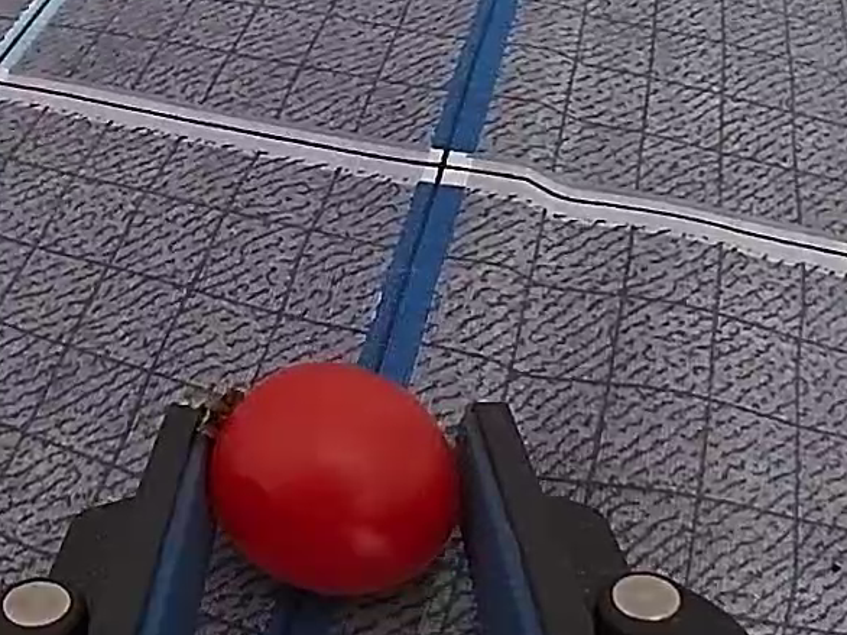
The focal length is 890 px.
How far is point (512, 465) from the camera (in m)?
0.103
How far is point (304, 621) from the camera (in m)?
0.114
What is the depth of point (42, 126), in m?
0.183
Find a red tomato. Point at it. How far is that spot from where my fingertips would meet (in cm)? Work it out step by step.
Where the fingertips would meet: pixel (340, 453), depth ≈ 12.9 cm
Red tomato: pixel (334, 479), depth ≈ 10.6 cm
Ahead = object depth - fingertip depth = 10.6 - 12.9 = -2.3 cm
Right of the fingertips ≈ -0.1 cm
Down from the fingertips ≈ -0.3 cm
Distance = √(ahead² + right² + down²) = √((-2.3)² + (-0.1)² + (-0.3)²) = 2.3 cm
